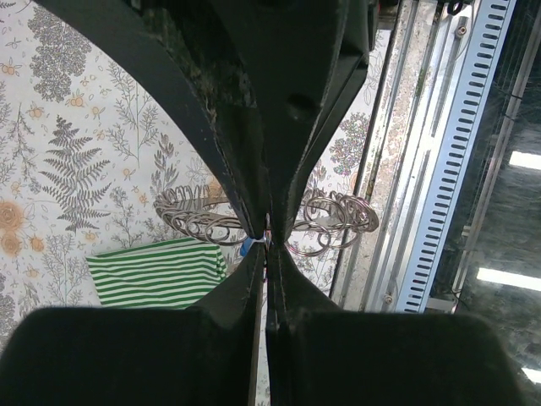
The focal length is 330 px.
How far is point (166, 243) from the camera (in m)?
0.446
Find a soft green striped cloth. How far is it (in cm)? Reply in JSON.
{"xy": [170, 274], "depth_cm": 45.0}
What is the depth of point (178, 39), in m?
0.069
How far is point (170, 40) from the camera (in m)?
0.067
